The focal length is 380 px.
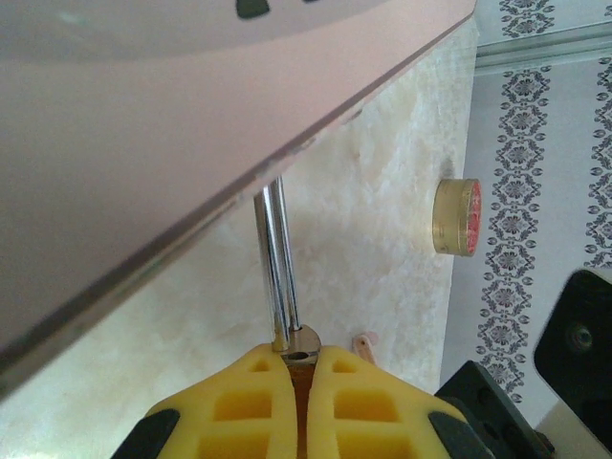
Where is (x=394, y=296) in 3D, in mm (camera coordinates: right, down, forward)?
(88, 64, 356)

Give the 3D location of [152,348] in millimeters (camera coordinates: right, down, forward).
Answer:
(-55, 43, 136)

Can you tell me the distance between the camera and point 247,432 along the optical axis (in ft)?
0.191

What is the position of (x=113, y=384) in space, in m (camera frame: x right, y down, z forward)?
(-0.063, 0.052, 0.124)

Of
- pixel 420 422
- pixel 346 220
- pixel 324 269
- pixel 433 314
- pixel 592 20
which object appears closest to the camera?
pixel 420 422

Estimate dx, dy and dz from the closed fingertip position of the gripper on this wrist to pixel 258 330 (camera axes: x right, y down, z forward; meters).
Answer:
(-0.024, 0.016, 0.094)

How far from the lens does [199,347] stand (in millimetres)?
155

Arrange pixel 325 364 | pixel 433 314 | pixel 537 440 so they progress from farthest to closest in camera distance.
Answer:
pixel 433 314
pixel 537 440
pixel 325 364

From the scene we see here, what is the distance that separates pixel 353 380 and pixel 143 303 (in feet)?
0.288

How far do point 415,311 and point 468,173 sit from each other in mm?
365

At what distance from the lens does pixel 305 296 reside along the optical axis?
222 mm

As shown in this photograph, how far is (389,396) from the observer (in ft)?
0.228

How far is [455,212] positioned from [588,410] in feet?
1.160

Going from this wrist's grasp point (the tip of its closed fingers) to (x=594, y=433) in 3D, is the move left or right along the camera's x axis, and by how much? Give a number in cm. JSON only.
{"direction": "right", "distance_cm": 8.1}

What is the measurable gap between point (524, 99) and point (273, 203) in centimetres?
73.0

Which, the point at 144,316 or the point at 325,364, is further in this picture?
the point at 144,316

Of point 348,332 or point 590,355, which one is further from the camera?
point 348,332

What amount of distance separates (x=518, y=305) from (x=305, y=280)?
1.680 feet

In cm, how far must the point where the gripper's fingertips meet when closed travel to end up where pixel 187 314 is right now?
7.3

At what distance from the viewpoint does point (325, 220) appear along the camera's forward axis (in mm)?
235

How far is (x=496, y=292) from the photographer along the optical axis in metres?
0.611

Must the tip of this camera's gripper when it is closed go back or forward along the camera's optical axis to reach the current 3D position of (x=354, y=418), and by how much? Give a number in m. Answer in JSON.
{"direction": "back", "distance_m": 0.021}

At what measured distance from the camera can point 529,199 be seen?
2.024ft

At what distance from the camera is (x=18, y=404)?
10.2 cm

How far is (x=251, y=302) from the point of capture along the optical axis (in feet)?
0.596

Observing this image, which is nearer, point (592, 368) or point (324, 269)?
point (592, 368)

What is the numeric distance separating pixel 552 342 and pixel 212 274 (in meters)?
0.127
